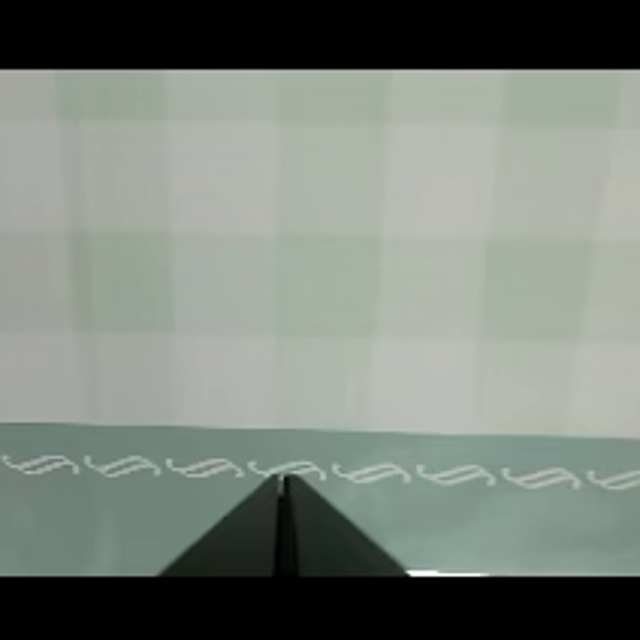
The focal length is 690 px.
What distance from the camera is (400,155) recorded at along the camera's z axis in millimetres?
271

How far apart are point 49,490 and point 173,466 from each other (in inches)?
2.28

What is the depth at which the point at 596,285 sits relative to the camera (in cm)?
28.9

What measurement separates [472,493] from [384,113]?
0.167 meters

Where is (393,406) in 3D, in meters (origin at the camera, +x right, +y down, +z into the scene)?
(0.032, 0.037, 0.298)

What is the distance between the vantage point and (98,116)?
0.262m

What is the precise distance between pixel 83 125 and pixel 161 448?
137 mm

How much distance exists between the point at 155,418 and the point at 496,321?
0.150m

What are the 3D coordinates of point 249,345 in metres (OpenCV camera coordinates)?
(-0.030, 0.011, 0.288)

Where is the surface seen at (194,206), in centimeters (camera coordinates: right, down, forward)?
(-4.9, -4.4, 27.1)

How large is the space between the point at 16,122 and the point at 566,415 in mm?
252

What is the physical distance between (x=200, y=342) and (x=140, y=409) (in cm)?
4.1

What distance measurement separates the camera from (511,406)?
0.985 ft

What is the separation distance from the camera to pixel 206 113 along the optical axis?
0.263 m

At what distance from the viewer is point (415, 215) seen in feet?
0.911

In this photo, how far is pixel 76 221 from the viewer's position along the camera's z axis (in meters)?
0.271

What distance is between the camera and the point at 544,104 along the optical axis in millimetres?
271

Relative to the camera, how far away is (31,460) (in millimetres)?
298
